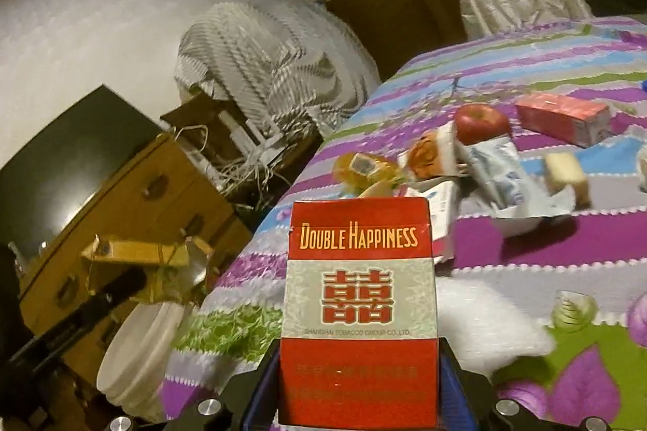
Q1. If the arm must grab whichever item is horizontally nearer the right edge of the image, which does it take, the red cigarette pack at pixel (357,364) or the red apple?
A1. the red apple

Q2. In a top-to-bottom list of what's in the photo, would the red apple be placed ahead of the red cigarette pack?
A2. yes

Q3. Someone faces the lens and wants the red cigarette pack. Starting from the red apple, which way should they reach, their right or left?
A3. right

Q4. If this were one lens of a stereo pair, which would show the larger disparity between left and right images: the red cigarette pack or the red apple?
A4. the red cigarette pack

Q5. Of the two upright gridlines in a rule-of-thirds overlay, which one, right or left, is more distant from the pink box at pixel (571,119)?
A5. left

